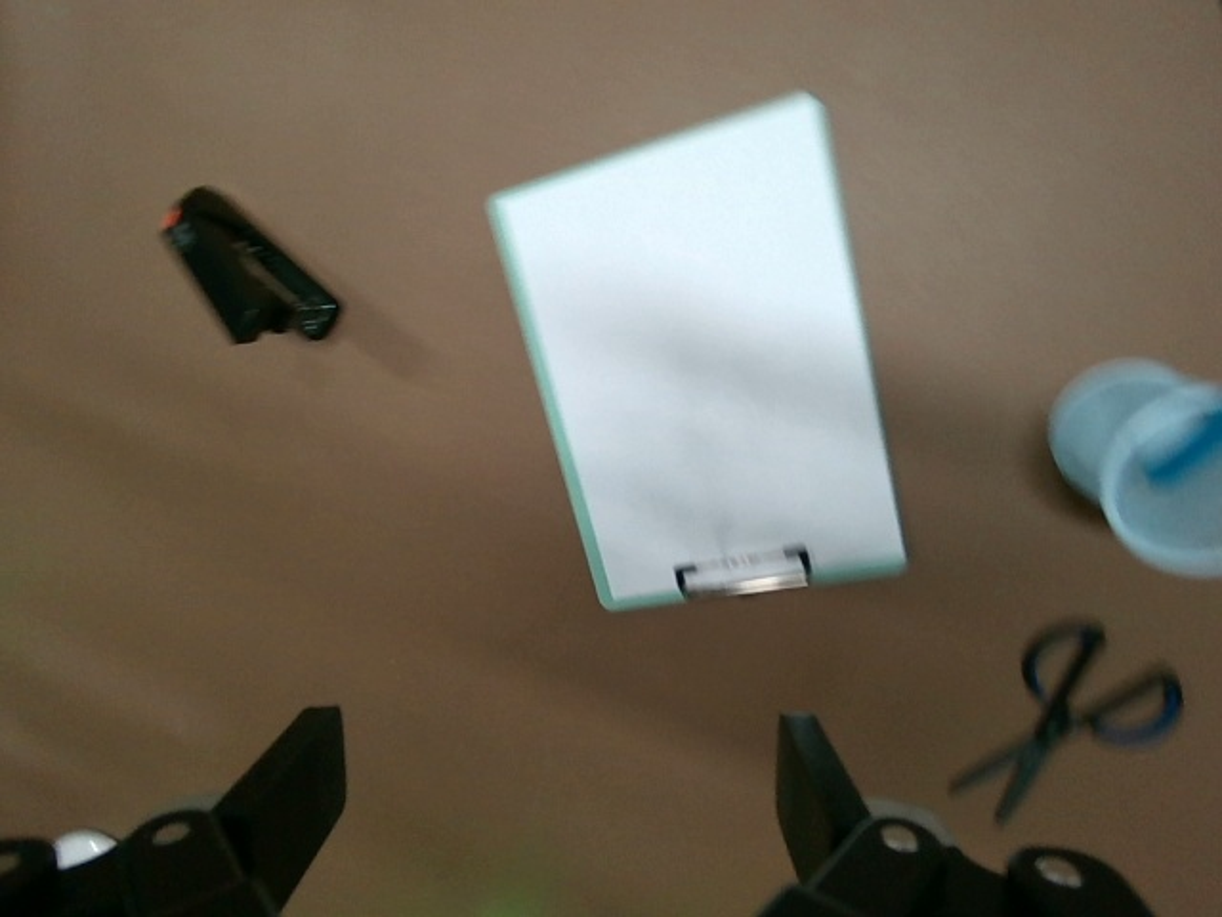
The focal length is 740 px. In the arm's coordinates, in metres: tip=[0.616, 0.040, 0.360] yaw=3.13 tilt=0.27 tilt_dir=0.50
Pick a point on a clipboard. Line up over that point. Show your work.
Clipboard: pixel (680, 266)
Going straight down, the gripper lands at: (719, 421)
Gap right in the image ≈ -0.028 m
Gap up in the image ≈ 0.103 m
Image right, in the arm's axes = (cos(yaw), sin(yaw)) = (cos(3.13), sin(3.13)) = (-1.000, 0.012)
Image up, in the arm's axes = (-sin(yaw), cos(yaw)) = (-0.012, -1.000)
Move = gap right * image right + gap up * image up = -0.028 * (-1.000, 0.012) + 0.103 * (-0.012, -1.000) = (0.027, -0.103) m
Goal = tip + move = (0.616, 0.040) + (0.027, -0.103) = (0.643, -0.063) m
Distance to move = sqrt(0.027^2 + (-0.103)^2) = 0.106 m
Lined up before the move (within 0.02 m)? 0.106 >= 0.02, so no
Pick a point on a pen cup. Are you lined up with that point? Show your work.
Pen cup: pixel (1135, 425)
Going straight down, the gripper lands at: (719, 421)
Gap right in the image ≈ 0.214 m
Gap up in the image ≈ 0.024 m
Image right, in the arm's axes = (cos(yaw), sin(yaw)) = (cos(3.13), sin(3.13)) = (-1.000, 0.012)
Image up, in the arm's axes = (-sin(yaw), cos(yaw)) = (-0.012, -1.000)
Move = gap right * image right + gap up * image up = 0.214 * (-1.000, 0.012) + 0.024 * (-0.012, -1.000) = (-0.214, -0.021) m
Goal = tip + move = (0.616, 0.040) + (-0.214, -0.021) = (0.402, 0.019) m
Distance to move = sqrt((-0.214)^2 + (-0.021)^2) = 0.215 m
Lined up (within 0.02 m)? 0.215 >= 0.02, so no
